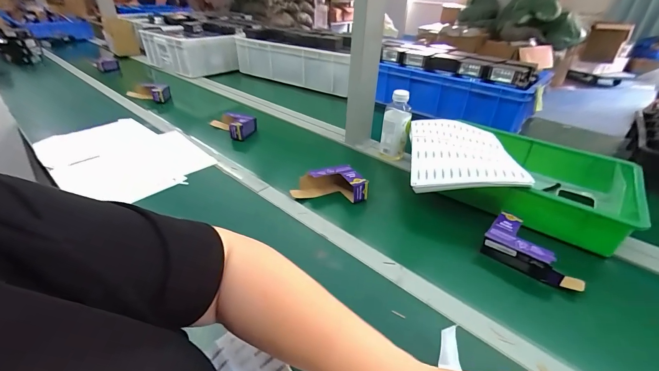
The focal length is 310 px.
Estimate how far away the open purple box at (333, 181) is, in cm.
70.6
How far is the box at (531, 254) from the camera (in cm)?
54.5
